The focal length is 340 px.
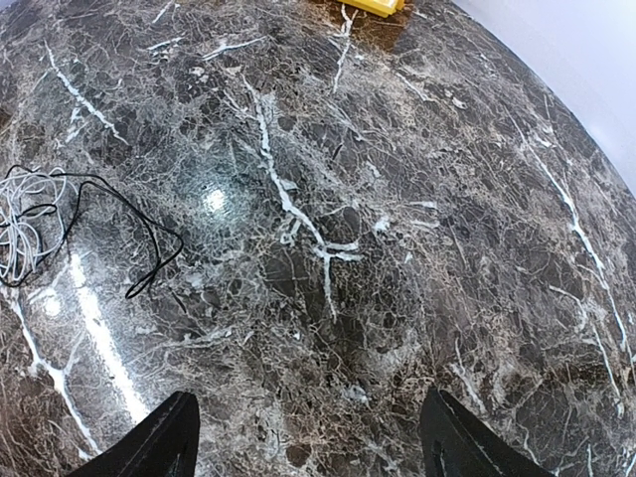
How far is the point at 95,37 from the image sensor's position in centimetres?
30.8

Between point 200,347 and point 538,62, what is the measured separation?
20.43 inches

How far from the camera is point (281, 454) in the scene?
0.186m

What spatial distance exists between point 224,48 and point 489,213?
29.6 cm

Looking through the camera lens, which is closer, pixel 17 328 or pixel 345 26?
pixel 17 328

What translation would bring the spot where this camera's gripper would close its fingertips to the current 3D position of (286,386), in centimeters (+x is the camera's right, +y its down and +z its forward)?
(-1.4, 4.1, 10.9)

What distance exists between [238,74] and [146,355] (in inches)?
9.90

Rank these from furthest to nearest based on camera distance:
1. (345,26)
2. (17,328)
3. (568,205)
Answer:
(345,26) > (568,205) > (17,328)

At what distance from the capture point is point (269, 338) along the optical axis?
0.212 m

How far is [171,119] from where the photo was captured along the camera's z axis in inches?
10.49

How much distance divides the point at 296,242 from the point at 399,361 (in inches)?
4.23

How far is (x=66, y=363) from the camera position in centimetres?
19.1

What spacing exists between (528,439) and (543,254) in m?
0.155

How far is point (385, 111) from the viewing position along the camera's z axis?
28.4 centimetres

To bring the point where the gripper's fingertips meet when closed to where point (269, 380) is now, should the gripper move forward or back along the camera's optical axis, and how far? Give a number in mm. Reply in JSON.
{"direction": "forward", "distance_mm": 109}

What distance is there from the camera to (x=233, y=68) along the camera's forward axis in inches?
11.49

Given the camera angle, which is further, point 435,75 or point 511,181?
point 435,75

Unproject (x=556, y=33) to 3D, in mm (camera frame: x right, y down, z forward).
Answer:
(320, -266, 303)

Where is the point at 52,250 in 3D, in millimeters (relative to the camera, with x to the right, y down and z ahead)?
(-204, 9, 218)

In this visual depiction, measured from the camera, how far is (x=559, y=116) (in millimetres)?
313

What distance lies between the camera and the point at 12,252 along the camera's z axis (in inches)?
8.42

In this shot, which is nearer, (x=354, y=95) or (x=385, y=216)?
(x=385, y=216)

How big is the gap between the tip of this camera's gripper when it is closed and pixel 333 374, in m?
0.120

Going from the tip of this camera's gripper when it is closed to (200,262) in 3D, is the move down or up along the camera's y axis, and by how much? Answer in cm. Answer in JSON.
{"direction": "up", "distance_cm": 3.6}

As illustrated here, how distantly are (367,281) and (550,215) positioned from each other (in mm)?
195

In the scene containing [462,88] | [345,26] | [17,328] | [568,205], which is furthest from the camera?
[345,26]

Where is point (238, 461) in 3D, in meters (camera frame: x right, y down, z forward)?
(-0.044, 0.141, 0.182)
